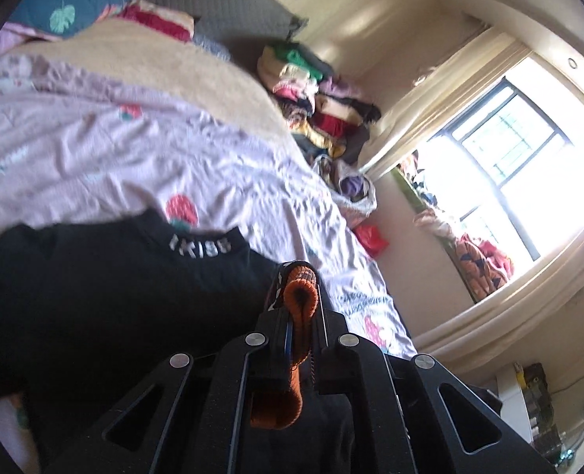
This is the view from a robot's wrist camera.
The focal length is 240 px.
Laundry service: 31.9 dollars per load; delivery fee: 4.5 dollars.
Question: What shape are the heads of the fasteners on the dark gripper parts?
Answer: Round

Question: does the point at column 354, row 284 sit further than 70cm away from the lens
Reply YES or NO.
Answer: NO

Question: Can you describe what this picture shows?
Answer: A tilted view of a bedroom shows a gripper over a black garment on a bed with a floral sheet, with a pile of clothes and a curtained window beyond.

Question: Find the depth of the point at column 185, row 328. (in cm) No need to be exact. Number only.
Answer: 21

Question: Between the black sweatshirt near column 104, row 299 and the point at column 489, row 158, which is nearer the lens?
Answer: black sweatshirt near column 104, row 299

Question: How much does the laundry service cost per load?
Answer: The laundry service costs 31.9 dollars per load.

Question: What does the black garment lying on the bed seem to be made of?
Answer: It seems to be made of soft fabric.

